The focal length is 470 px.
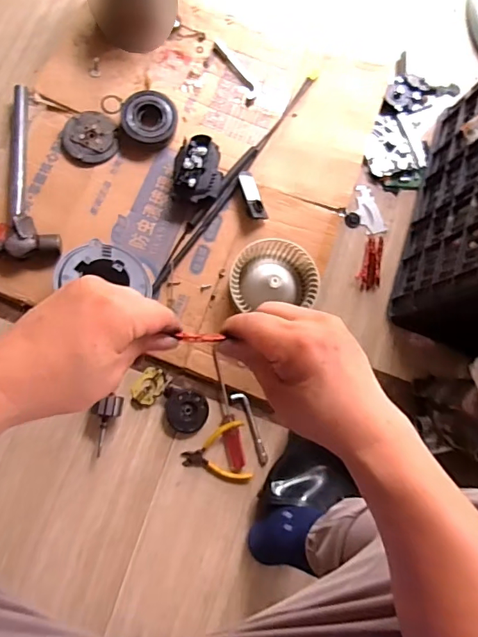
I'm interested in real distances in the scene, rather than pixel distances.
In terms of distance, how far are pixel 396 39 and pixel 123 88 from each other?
2.045ft

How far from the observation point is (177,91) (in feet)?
2.89

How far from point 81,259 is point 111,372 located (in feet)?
1.64

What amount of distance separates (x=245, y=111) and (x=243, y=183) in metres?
0.17

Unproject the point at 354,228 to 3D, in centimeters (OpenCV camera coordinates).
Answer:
(21.7, -17.5, 90.8)

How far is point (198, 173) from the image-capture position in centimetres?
80.4

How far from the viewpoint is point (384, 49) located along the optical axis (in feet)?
3.32

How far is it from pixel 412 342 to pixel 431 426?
0.490ft

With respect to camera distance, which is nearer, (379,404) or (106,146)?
(379,404)

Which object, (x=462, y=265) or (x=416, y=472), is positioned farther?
(x=462, y=265)

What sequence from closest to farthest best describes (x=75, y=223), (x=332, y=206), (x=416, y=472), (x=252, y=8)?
(x=416, y=472) < (x=75, y=223) < (x=332, y=206) < (x=252, y=8)

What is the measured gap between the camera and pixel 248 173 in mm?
863

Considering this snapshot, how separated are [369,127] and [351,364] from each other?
2.367 feet

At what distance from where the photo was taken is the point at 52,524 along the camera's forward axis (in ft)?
2.46

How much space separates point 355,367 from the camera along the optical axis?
31.8 cm

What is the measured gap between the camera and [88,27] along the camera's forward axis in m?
0.88

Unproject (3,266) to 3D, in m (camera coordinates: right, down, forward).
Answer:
(-0.401, -0.089, 0.764)

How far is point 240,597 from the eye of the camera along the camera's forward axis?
79.1 centimetres

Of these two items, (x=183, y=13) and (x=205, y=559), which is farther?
(x=183, y=13)

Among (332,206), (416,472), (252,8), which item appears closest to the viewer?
(416,472)

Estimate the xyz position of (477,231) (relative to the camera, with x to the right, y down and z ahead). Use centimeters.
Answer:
(34.5, -13.0, 71.1)

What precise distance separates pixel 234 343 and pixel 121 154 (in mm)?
630

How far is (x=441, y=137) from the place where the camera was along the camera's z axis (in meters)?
0.96
